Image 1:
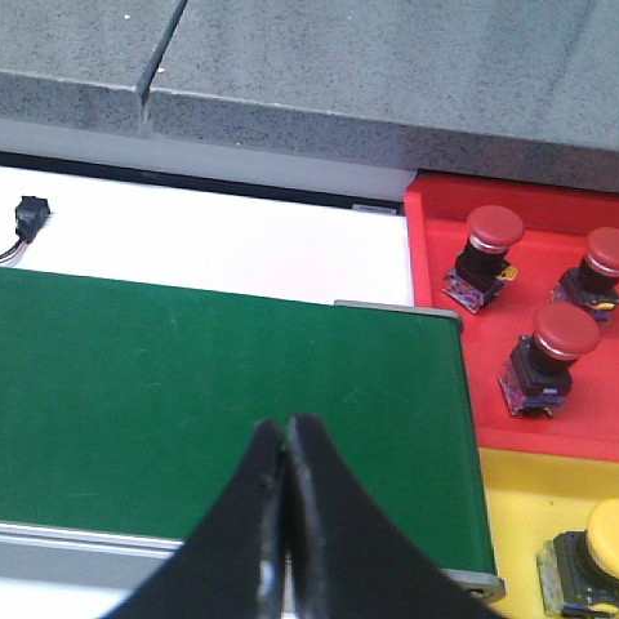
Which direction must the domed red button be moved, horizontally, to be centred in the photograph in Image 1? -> left
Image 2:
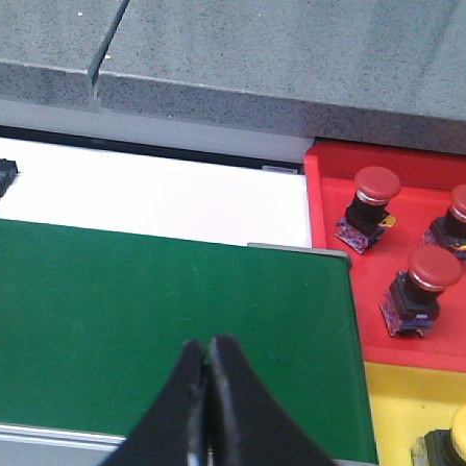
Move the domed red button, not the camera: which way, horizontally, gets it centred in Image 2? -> left
